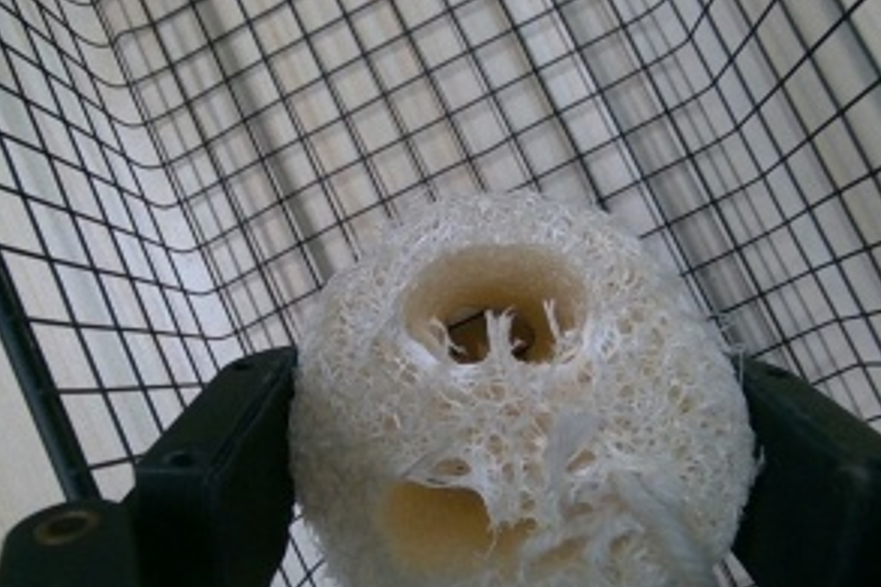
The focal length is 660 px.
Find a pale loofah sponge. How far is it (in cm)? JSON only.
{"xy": [521, 441], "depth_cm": 7.0}
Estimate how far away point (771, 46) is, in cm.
16.7
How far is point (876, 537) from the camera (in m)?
0.06
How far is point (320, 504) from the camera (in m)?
0.08
